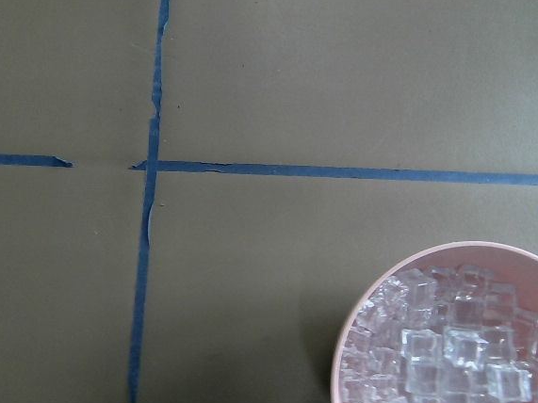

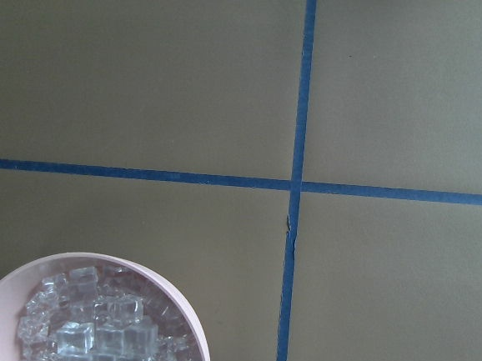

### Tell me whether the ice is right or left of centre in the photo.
left

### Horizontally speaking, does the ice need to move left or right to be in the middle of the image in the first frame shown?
left

